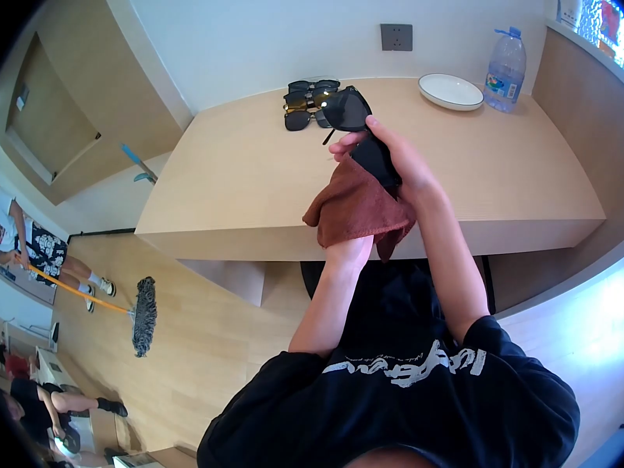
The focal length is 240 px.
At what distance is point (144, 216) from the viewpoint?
0.492 m

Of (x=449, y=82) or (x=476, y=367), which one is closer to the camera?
(x=476, y=367)

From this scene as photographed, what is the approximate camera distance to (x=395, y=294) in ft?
1.513

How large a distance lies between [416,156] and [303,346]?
32.2cm

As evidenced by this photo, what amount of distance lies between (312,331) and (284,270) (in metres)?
0.855

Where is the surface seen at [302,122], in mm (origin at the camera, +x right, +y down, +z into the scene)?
(-23, -250, 500)

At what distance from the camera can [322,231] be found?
0.978ft

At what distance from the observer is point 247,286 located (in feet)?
3.448

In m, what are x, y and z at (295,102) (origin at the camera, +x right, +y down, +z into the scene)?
(-0.046, -0.326, 0.532)

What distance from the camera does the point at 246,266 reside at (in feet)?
3.363

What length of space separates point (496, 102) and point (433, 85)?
7.43 inches

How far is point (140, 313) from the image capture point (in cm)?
117.3

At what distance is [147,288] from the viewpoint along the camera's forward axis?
1237 millimetres

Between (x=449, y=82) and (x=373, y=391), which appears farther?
(x=449, y=82)

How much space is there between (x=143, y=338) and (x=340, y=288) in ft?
4.897

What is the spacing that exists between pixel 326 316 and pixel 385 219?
15.4cm

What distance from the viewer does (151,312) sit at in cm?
118.8

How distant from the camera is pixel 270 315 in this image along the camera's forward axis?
3.629 ft

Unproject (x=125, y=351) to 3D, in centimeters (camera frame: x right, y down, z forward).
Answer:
(-125.8, 77.6, 108.6)

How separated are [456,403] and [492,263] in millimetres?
969
